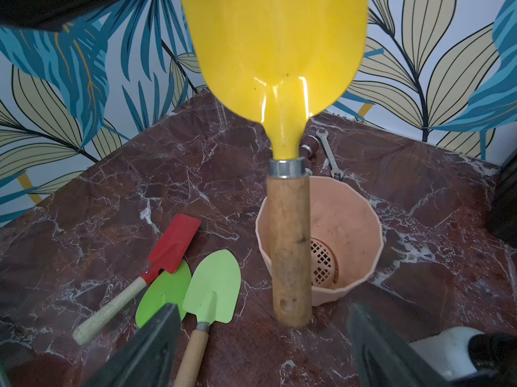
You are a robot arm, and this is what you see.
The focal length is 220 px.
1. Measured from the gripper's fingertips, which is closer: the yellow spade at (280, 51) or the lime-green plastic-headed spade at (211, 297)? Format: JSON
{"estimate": "yellow spade"}
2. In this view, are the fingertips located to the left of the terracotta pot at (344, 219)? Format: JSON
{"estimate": true}
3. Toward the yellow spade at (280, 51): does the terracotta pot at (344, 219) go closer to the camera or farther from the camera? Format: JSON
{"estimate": "closer"}
